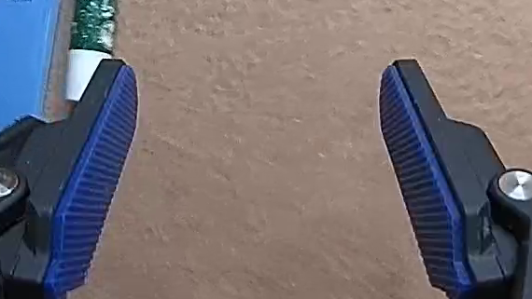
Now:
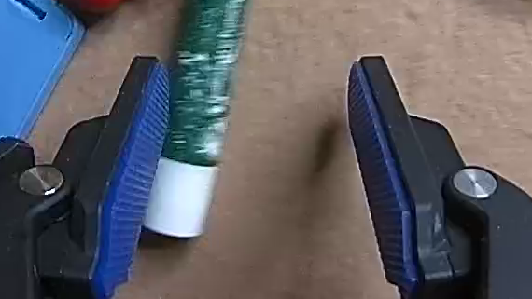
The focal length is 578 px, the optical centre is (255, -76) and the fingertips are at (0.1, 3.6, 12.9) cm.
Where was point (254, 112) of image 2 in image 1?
[129, 17]
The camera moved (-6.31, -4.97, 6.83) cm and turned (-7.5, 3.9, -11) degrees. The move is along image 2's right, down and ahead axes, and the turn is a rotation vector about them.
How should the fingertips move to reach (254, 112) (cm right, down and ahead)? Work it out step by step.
Same point in image 1: (129, 17)
Lens distortion: small
Corrected for the turn = (129, 17) rotated by (7.5, -3.9, 11) degrees = (80, -88)
Disparity in y = -88 - 112 = -200 px
Pixels from centre = -88 - (-76) = -12 px
Depth = (focal length * move down - pixels from centre * move ahead) / disparity = (578 * (-4.97) - (-12) * 6.83) / (-200) = (-2872.66 - (-81.96)) / (-200) = -2790.7 / (-200) = 14.0 cm
Right of the camera ≈ 0.0 cm
Down from the camera ≈ 4.7 cm
Offset = (right, down, depth) - fingertips = (0.0, 4.7, 14.0) - (0.1, 3.6, 12.9) = (-0.1, 1.1, 1.1) cm
Would closing now pinch that exact spot? maybe
